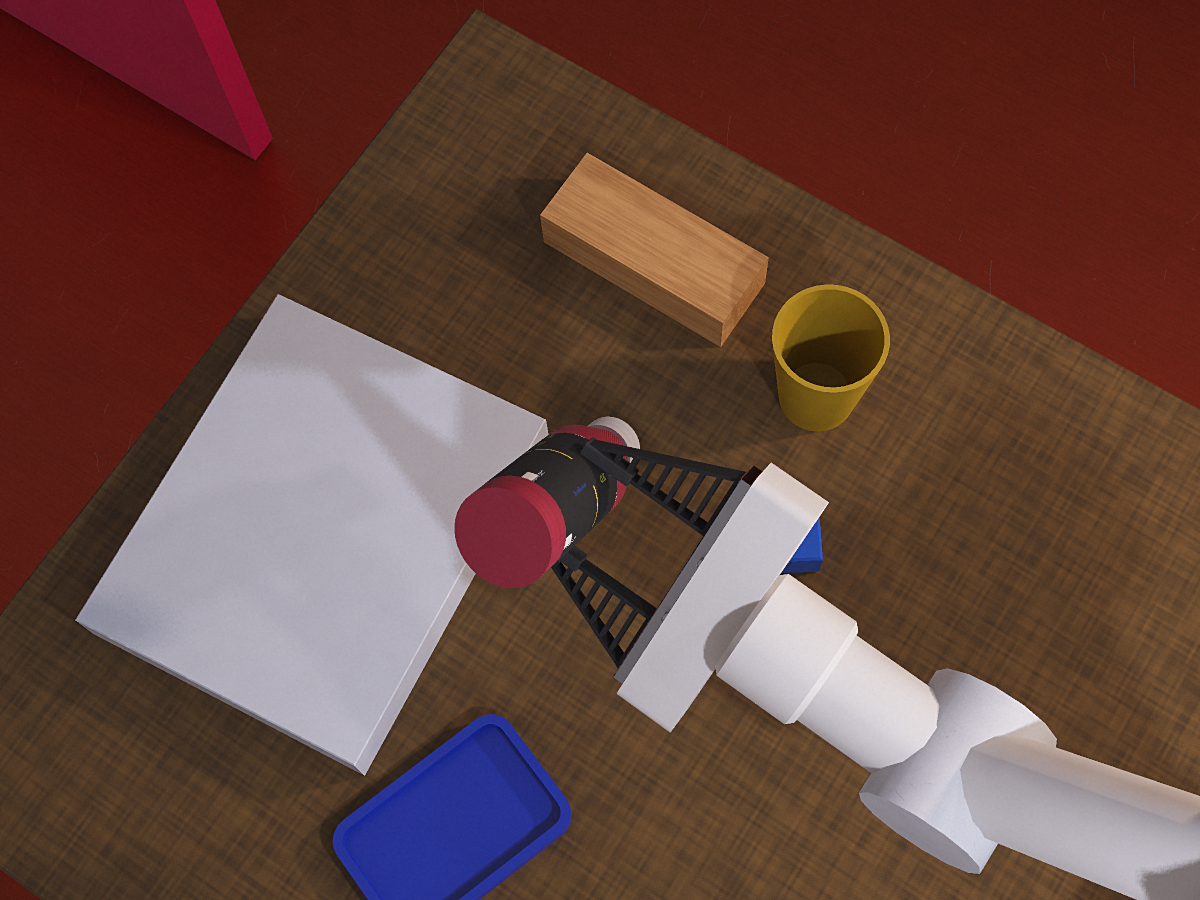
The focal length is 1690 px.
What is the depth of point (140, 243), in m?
2.029
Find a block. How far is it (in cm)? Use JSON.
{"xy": [654, 249], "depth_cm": 102.2}
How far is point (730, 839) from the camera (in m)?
0.939
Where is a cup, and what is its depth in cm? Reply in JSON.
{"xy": [827, 354], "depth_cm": 101.8}
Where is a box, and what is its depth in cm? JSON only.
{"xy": [311, 532], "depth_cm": 97.0}
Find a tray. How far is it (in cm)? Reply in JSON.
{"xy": [455, 820], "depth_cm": 94.4}
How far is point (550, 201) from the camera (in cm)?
103.5
